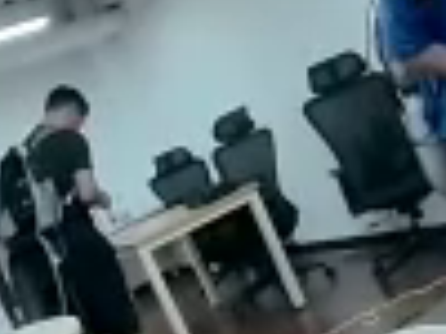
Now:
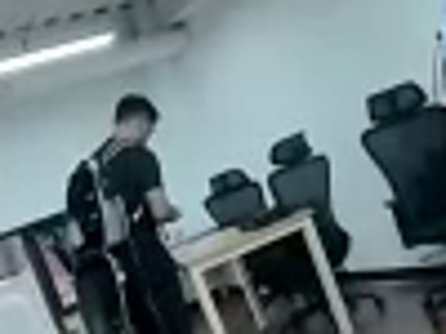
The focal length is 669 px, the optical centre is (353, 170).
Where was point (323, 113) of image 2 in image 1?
[263, 86]
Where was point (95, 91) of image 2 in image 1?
[30, 79]
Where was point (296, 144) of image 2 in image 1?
[238, 119]
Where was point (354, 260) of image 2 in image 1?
[302, 232]
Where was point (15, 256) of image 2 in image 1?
out of view
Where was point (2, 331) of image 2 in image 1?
out of view
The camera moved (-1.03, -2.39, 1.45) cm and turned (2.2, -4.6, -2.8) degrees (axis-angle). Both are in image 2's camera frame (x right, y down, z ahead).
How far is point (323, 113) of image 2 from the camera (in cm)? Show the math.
Same point in image 1: (263, 86)
Lens distortion: small
Without the rotation = (263, 86) rotated by (-2.2, 4.6, 2.8) degrees = (321, 110)
Parallax in y = 110 - 113 = -3 px, too small to triangulate
Estimated depth ~ 459.7 cm
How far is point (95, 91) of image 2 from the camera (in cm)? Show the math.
Same point in image 1: (30, 79)
Lens distortion: too large to triangulate
Estimated depth ~ 498.0 cm
